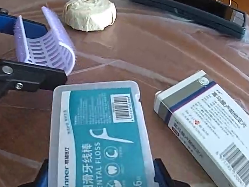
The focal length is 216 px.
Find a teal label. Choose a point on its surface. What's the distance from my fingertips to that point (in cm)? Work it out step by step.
Where the fingertips would meet: at (106, 172), depth ≈ 12.9 cm
Teal label: at (101, 143), depth ≈ 10.9 cm
Ahead = object depth - fingertip depth = 10.9 - 12.9 = -2.0 cm
Right of the fingertips ≈ -0.2 cm
Down from the fingertips ≈ -2.1 cm
Straight-line distance = sqrt(ahead^2 + right^2 + down^2) = sqrt((-2.0)^2 + (-0.2)^2 + (-2.1)^2) = 2.9 cm
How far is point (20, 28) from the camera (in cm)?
15.5
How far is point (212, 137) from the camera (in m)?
0.126
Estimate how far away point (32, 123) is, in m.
0.160
